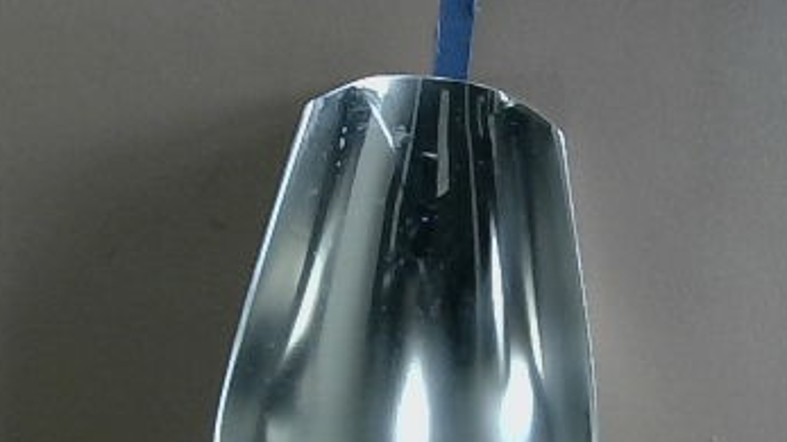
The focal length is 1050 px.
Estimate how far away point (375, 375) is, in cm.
27.5
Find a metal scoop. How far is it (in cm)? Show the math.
Pixel: (404, 427)
Edges: (216, 427), (590, 427)
Size in the image = 590 − 216 = 374 px
Actual size ≈ 10.0 cm
Distance from the camera = focal length × actual size / size in the image = 1050 × 10.0 / 374 = 28.1 cm
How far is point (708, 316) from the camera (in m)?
0.303
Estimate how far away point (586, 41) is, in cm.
29.8
